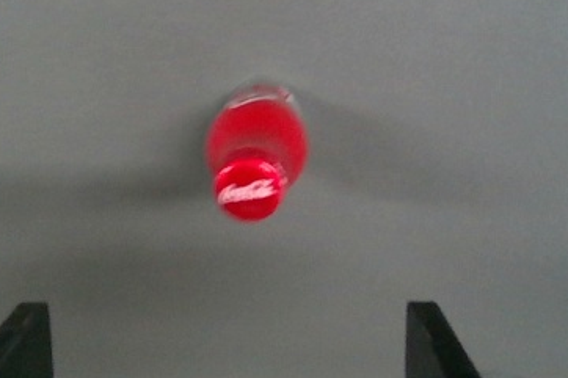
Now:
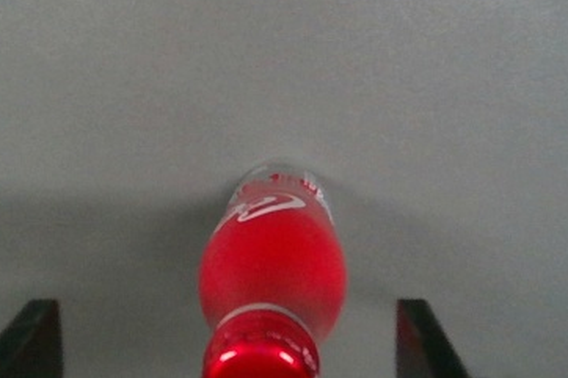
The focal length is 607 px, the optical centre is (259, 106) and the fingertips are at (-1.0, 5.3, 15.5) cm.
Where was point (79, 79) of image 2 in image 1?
[98, 23]
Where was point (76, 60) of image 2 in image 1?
[95, 8]
